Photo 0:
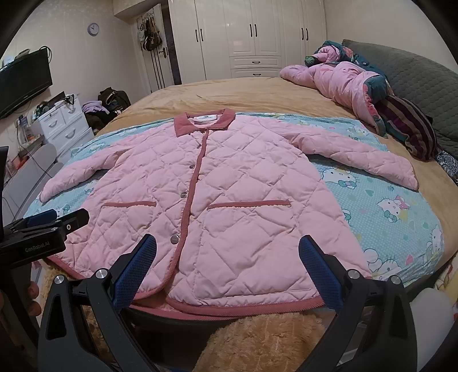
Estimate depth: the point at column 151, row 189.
31.8 cm

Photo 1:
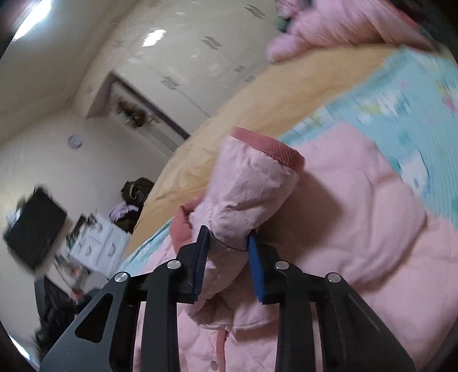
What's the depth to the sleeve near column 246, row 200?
10.9 cm

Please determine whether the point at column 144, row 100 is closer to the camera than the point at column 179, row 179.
no

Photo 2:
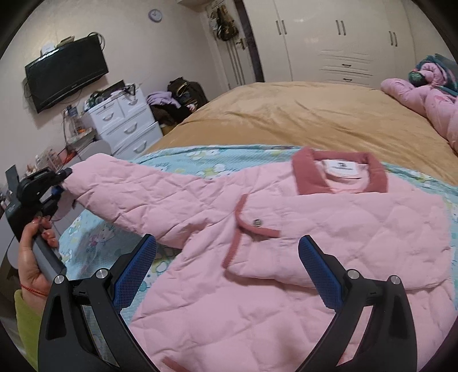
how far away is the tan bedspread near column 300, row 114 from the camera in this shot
65.4 cm

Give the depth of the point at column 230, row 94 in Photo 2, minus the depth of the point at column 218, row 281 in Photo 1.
107.0 cm

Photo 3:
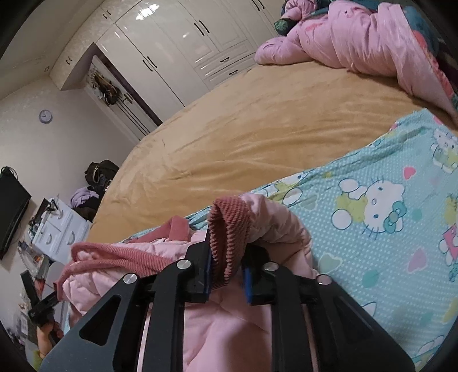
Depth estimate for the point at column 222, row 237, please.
8.4 cm

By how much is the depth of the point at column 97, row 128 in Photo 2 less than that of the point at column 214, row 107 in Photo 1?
128.1 cm

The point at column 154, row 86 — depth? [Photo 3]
189.2 cm

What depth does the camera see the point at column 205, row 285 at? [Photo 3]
6.6 cm

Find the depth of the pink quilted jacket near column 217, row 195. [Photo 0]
29.0 cm

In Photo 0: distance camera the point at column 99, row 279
5.6 cm

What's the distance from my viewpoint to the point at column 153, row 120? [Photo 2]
143.3 cm

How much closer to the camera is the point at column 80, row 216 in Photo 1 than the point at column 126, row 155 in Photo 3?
140.3 cm

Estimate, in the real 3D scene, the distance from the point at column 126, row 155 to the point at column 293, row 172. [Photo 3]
312.9 cm

